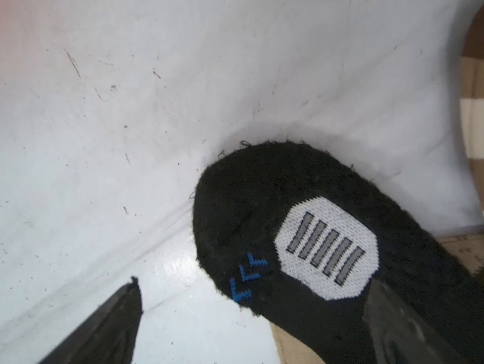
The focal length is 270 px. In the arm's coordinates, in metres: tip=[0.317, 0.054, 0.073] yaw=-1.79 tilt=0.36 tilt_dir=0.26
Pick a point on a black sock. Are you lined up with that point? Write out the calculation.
Black sock: at (318, 239)
Going straight down, the gripper lands at: (270, 242)
Gap right in the image ≈ 0.023 m
Gap up in the image ≈ 0.001 m
Image right, in the arm's axes = (cos(yaw), sin(yaw)) = (cos(-1.79), sin(-1.79)) = (-0.217, -0.976)
Image up, in the arm's axes = (-sin(yaw), cos(yaw)) = (0.976, -0.217)
Move = gap right · image right + gap up · image up = 0.023 · (-0.217, -0.976) + 0.001 · (0.976, -0.217) = (-0.004, -0.023) m
Target = tip + move = (0.317, 0.054) + (-0.004, -0.023) = (0.313, 0.031) m
Distance to move = √((-0.004)² + (-0.023)²) = 0.023 m
Lined up (within 0.02 m)? 0.023 ≥ 0.02, so no
